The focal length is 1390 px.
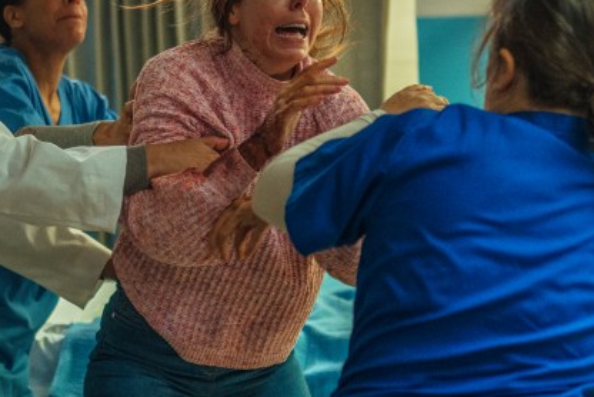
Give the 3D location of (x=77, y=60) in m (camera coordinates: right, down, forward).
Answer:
(-0.90, -0.57, 5.70)

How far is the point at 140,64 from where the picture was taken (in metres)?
5.62

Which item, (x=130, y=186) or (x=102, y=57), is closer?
(x=130, y=186)

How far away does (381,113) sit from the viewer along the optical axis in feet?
5.85

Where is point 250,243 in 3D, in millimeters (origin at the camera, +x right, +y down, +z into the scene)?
(-67, 65, 2001)

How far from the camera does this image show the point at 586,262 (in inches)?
60.7

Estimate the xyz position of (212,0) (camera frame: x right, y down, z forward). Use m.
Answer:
(-0.14, -0.31, 2.22)

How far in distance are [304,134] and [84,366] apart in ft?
3.77

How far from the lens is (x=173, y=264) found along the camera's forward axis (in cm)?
212

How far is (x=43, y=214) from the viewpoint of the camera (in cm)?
202

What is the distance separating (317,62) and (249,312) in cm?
41

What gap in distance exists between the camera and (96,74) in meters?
5.65

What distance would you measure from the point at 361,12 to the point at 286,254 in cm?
341

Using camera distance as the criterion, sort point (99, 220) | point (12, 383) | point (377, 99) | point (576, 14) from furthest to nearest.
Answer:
point (377, 99) > point (12, 383) > point (99, 220) > point (576, 14)

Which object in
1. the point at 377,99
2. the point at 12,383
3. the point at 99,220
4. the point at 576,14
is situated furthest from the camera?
the point at 377,99

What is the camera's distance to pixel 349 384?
1.57 m

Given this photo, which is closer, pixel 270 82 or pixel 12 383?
pixel 270 82

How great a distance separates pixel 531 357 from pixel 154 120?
83cm

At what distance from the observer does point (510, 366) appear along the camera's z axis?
1.49 m

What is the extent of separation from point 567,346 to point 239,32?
35.2 inches

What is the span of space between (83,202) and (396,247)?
0.63 metres

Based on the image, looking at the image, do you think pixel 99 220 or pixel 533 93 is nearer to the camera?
pixel 533 93

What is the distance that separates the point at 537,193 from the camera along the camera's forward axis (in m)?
1.52
